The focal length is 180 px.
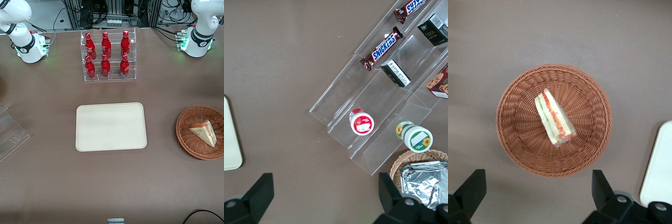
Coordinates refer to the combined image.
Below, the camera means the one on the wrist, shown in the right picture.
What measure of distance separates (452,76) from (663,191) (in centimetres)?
69.9

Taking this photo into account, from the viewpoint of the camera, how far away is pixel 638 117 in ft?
1.700

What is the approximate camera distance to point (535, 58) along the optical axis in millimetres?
489

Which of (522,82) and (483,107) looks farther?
(483,107)

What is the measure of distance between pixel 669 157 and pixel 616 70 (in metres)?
0.298

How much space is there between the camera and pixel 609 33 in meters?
0.486

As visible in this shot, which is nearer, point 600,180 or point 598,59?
point 600,180

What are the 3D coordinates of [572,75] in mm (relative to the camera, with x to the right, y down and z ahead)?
(30, -90, 449)

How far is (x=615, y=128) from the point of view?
1.710 ft

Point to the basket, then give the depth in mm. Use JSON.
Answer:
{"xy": [509, 140], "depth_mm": 478}

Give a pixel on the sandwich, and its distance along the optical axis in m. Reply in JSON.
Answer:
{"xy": [553, 117], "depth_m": 0.412}

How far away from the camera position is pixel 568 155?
511mm

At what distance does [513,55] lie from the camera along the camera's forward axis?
0.487 m

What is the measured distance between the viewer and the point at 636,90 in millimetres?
508

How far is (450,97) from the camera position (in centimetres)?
49.7

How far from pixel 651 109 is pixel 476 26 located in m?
0.529

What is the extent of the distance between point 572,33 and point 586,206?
19.83 inches

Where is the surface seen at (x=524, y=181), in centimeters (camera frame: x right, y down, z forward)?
(-10.6, 20.8, 53.6)

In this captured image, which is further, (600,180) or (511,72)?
(511,72)
